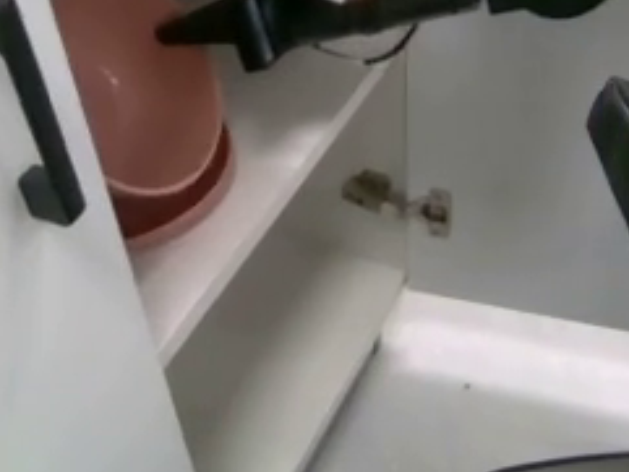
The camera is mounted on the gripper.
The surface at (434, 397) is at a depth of 93.8 centimeters.
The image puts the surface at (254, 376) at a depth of 80.6 centimeters.
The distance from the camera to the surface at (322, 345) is 83.6 centimeters.
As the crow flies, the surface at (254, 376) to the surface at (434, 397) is 22.8 centimeters.
